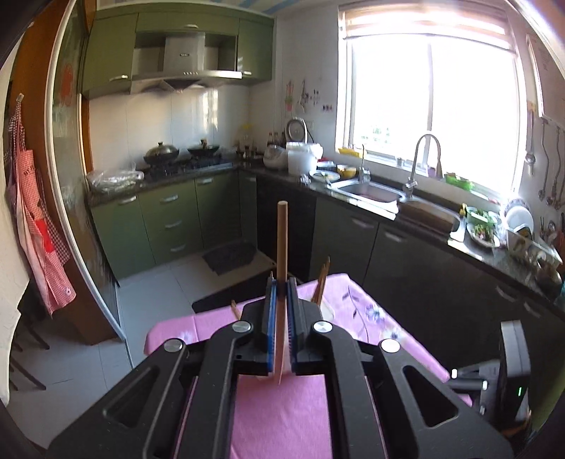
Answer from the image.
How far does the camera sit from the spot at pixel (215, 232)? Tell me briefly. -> Somewhere near 6.2 feet.
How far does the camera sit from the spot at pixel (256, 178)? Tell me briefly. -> Somewhere near 5.3 feet.
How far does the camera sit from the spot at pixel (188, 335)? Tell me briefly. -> Somewhere near 1.4 feet.
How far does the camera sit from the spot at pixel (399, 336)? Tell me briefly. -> Somewhere near 1.4 feet.
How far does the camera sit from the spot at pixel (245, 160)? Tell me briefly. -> Somewhere near 6.3 feet.
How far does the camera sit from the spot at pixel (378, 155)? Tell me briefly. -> Somewhere near 4.8 feet.
